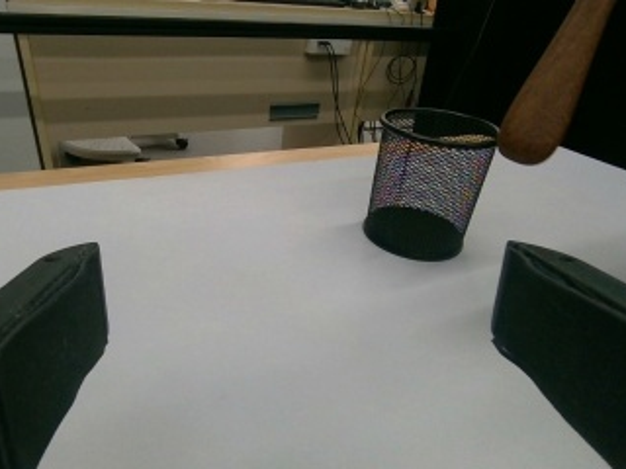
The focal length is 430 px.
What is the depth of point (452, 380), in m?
0.230
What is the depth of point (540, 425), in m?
0.208
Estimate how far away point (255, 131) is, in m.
2.368
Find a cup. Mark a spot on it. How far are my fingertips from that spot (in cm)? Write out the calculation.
Where the fingertips would meet: at (289, 262), depth ≈ 11.4 cm
Cup: at (437, 145), depth ≈ 28.6 cm
Ahead = object depth - fingertip depth = 28.6 - 11.4 = 17.2 cm
Right of the fingertips ≈ 11.5 cm
Down from the fingertips ≈ -6.8 cm
Total distance = √(ahead² + right² + down²) = √(17.2² + 11.5² + (-6.8)²) = 21.8 cm
